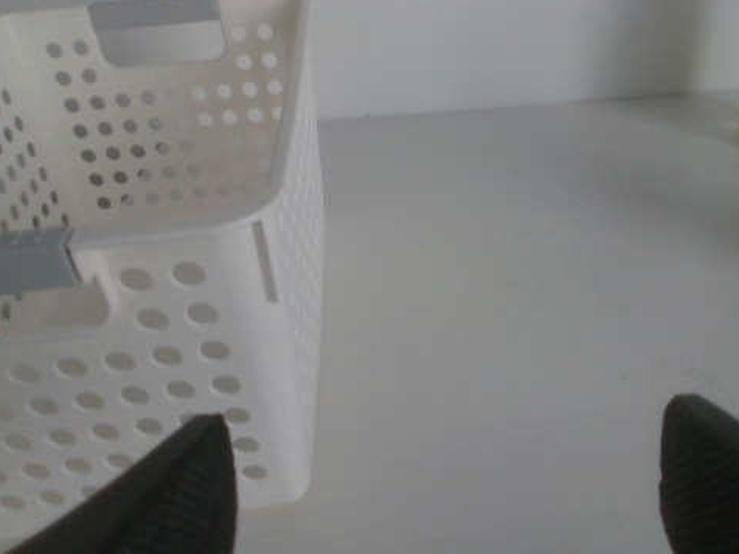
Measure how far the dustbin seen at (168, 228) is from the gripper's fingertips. Around 0.115 meters.
